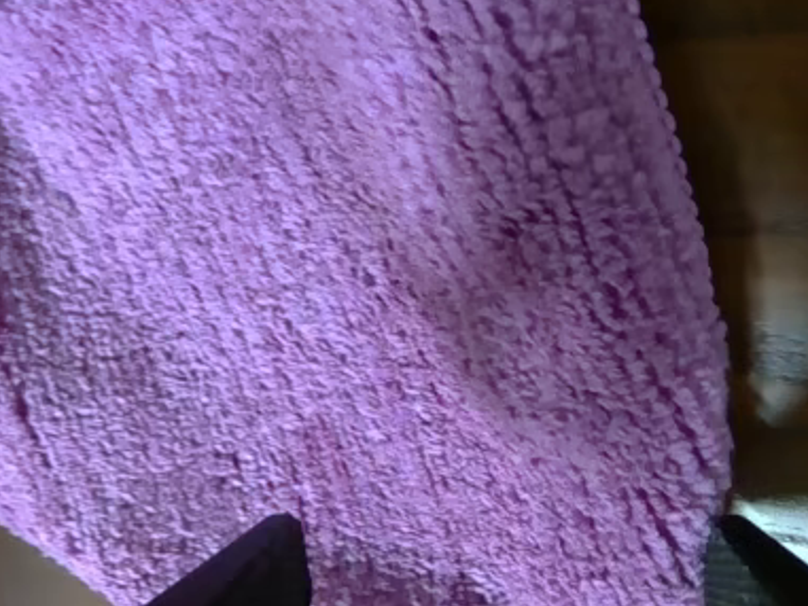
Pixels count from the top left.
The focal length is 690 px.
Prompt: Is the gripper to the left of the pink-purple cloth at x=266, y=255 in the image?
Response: No

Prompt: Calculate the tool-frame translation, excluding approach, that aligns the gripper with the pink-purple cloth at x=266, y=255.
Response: It's 1.7 in to the left and 1.1 in up.

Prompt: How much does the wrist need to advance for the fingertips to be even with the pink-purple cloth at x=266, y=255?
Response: Looks like 1.9 in.

